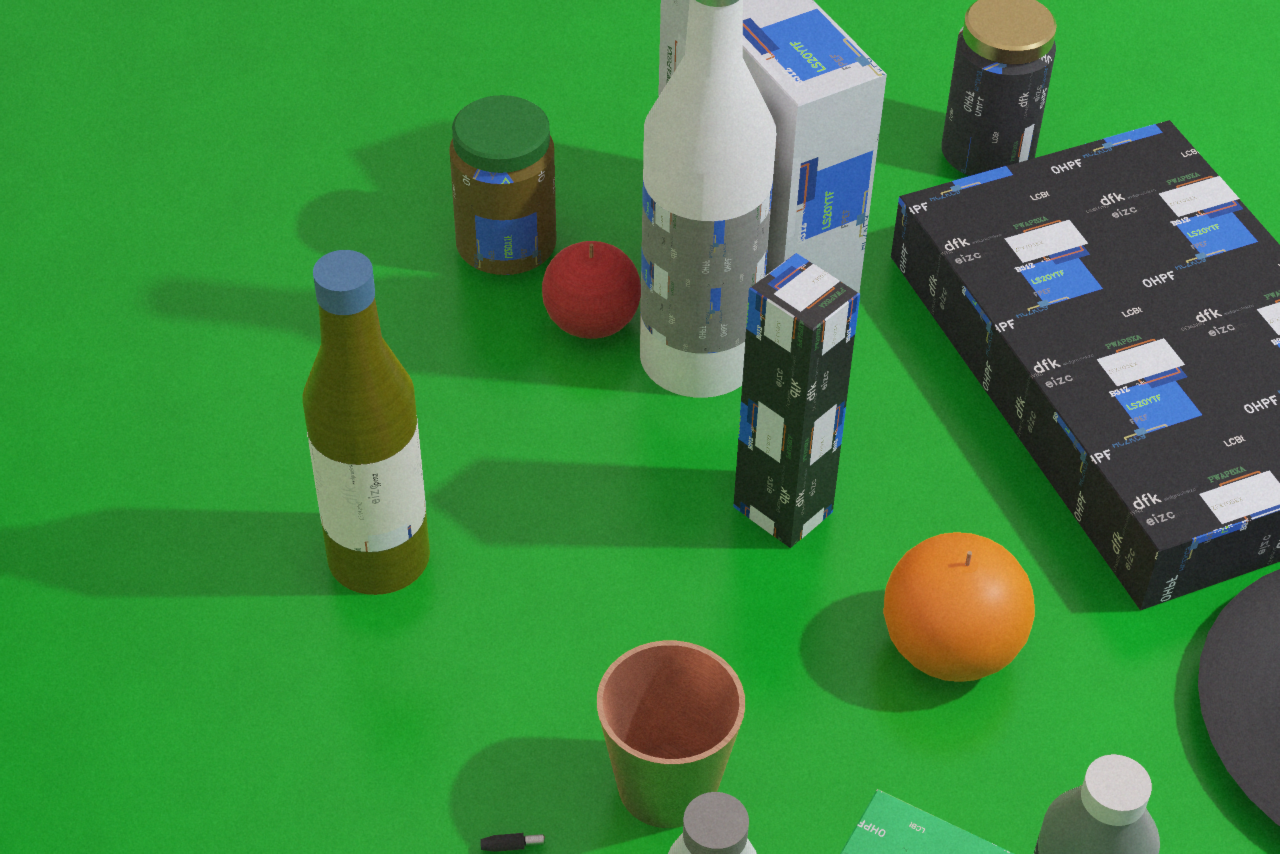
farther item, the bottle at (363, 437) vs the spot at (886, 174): spot at (886, 174)
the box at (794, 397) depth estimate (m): 1.17
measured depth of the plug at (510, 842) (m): 1.12
